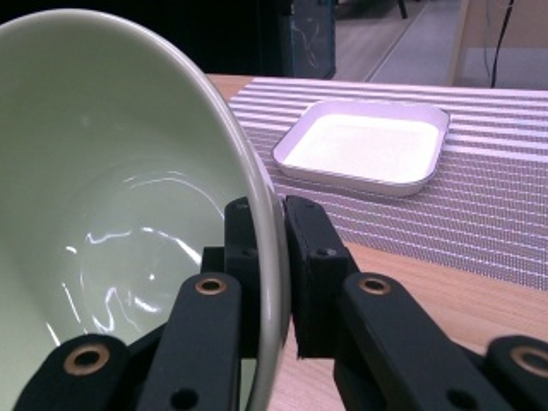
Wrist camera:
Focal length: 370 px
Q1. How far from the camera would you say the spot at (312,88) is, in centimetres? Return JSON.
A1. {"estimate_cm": 53.5}

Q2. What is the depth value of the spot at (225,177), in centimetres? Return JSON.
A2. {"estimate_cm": 13.6}

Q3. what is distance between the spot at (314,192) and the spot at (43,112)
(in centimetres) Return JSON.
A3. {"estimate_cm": 24.8}

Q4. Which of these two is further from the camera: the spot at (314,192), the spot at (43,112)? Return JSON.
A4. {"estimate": "spot at (314,192)"}

